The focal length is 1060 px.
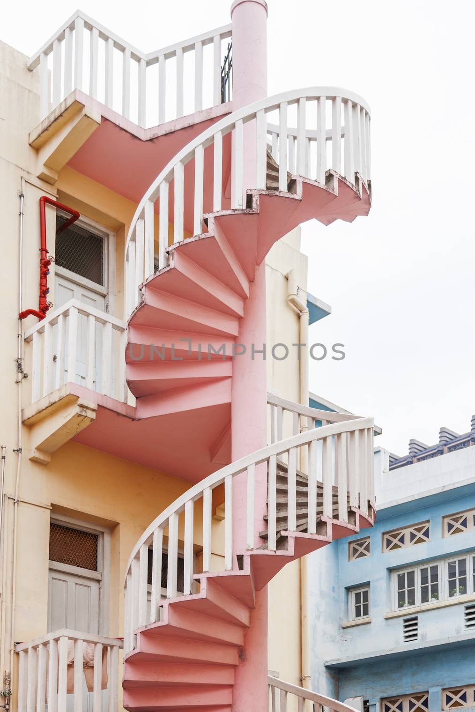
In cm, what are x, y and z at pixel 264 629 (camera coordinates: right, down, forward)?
(21, 212, 823)

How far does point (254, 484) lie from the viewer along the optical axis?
7729mm

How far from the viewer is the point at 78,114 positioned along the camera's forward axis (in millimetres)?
9476

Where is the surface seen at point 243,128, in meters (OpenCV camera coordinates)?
(0.05, -1.96, 9.11)

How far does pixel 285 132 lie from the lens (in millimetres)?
8357

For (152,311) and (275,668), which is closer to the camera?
(152,311)

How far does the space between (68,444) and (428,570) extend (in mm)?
11194

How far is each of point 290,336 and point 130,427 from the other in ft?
11.9

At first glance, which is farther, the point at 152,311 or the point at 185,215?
the point at 185,215

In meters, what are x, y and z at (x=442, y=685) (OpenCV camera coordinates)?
(3.37, 5.40, 17.43)

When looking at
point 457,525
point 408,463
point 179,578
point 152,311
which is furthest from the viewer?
point 408,463

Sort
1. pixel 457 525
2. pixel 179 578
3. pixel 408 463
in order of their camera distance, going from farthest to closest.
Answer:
pixel 408 463 > pixel 457 525 > pixel 179 578

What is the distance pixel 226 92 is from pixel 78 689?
547 cm

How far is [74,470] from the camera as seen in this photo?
900 centimetres

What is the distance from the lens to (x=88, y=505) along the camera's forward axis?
9.00 m

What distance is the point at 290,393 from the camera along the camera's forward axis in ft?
39.1

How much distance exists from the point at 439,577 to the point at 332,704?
10051 mm

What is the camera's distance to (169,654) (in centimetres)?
772

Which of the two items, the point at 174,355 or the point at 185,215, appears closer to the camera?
the point at 174,355

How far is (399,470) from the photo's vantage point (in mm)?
21881

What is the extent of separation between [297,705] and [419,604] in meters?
8.96

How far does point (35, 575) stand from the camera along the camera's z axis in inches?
326

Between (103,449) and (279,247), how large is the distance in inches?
162
